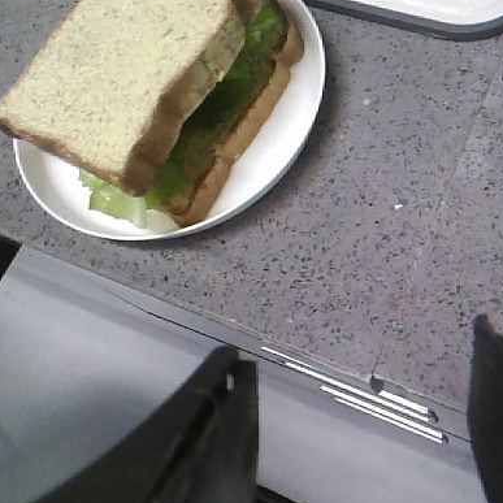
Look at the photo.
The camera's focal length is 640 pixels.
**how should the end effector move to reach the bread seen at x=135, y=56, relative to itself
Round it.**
Reaching the bread seen at x=135, y=56 means the fingers travel 0.11 m to the left, 0.03 m up and 0.22 m forward.

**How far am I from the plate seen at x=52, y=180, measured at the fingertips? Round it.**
Measured at the fingertips, my distance to the plate seen at x=52, y=180 is 0.30 m.

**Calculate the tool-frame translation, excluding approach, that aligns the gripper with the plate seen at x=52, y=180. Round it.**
The in-plane displacement from the gripper axis to the plate seen at x=52, y=180 amounts to 0.17 m to the left and 0.04 m down.

